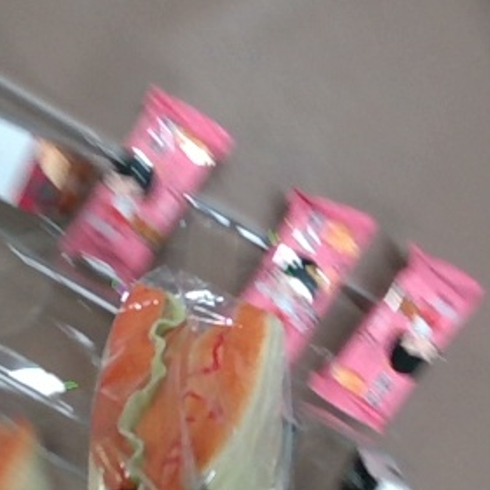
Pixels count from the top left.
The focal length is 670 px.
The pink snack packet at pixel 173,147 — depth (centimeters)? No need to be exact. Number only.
42
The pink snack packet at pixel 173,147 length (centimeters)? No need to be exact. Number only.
12
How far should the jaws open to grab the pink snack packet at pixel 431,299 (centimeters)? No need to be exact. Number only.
5
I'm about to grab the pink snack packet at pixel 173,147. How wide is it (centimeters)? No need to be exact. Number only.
5
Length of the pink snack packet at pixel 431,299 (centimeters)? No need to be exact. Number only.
12
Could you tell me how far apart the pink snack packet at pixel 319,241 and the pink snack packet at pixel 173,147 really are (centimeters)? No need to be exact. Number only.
11
